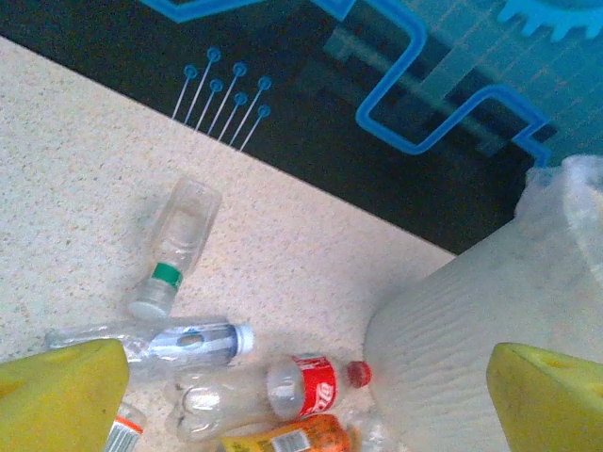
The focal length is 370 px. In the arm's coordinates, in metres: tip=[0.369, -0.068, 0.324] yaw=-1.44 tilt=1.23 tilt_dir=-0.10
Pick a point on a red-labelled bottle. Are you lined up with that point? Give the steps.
Red-labelled bottle: at (283, 386)
Going straight down, the gripper lands: below the picture
Error right in the picture ~ 0.131 m
Error up in the picture ~ 0.073 m
Picture right, in the arm's axes = (cos(yaw), sin(yaw)) = (cos(-1.44), sin(-1.44)) = (0.130, -0.991)
Picture up, in the arm's axes = (-sin(yaw), cos(yaw)) = (0.991, 0.130)
Move = error right * picture right + error up * picture up = 0.131 * (0.130, -0.991) + 0.073 * (0.991, 0.130) = (0.089, -0.120) m
Goal = tip + move = (0.369, -0.068) + (0.089, -0.120) = (0.458, -0.188) m
Distance to move = sqrt(0.089**2 + (-0.120)**2) = 0.149 m
Lined up (within 0.02 m)? 0.149 >= 0.02, so no
